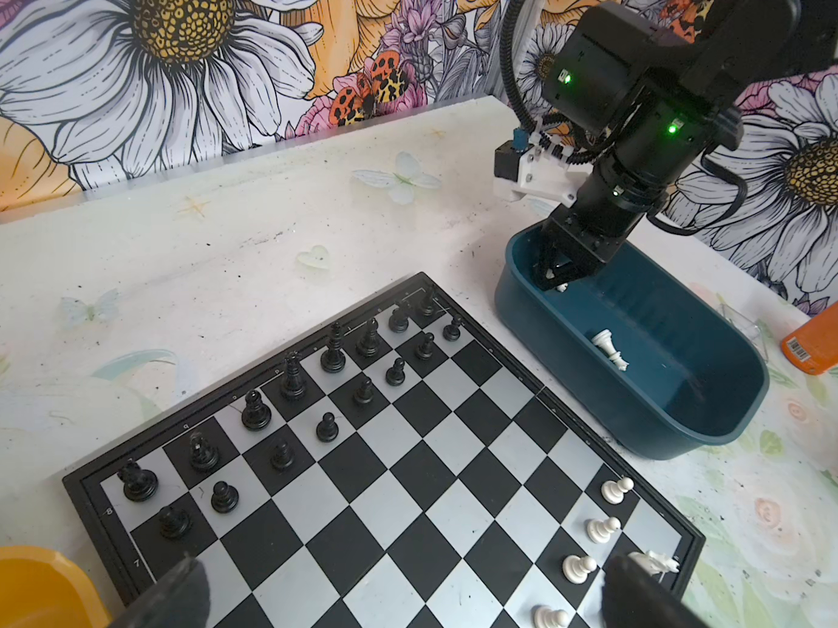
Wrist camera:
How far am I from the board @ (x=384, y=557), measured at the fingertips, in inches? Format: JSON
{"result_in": 7.2}
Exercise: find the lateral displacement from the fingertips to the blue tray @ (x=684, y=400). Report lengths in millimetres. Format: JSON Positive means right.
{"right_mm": 289}
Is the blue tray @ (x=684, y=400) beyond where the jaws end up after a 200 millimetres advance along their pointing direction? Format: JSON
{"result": true}
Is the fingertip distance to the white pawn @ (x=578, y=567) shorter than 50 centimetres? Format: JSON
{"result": true}
